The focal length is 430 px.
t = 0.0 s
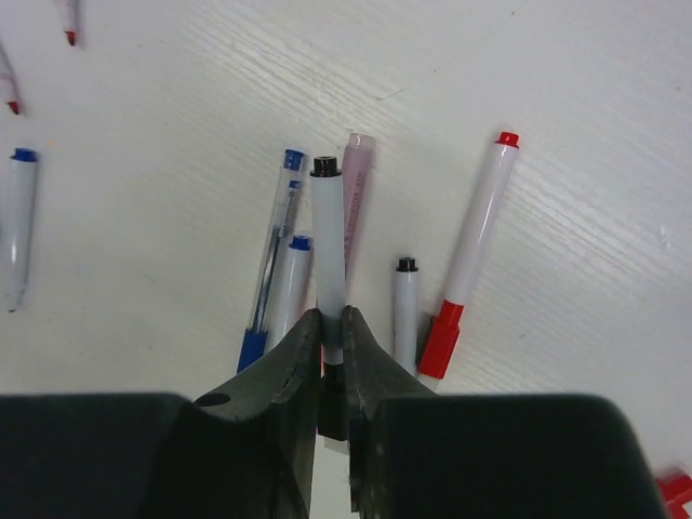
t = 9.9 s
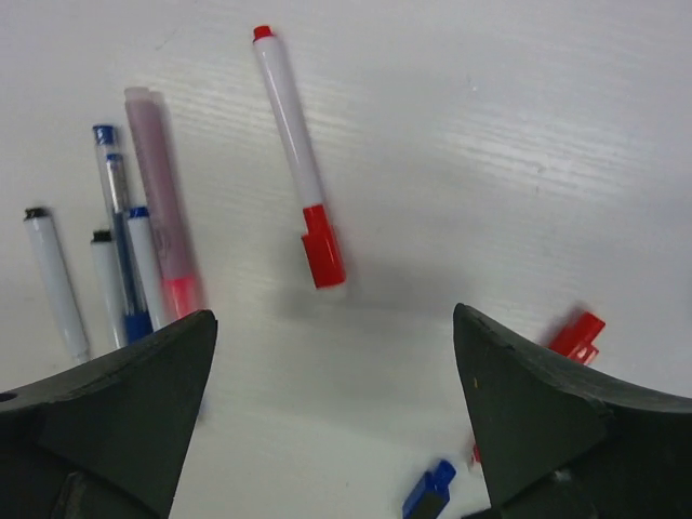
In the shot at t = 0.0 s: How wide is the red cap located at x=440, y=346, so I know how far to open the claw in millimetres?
about 12 mm
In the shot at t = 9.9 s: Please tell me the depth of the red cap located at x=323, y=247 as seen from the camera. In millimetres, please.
about 176 mm
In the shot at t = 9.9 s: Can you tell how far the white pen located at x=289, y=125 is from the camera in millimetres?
about 172 mm
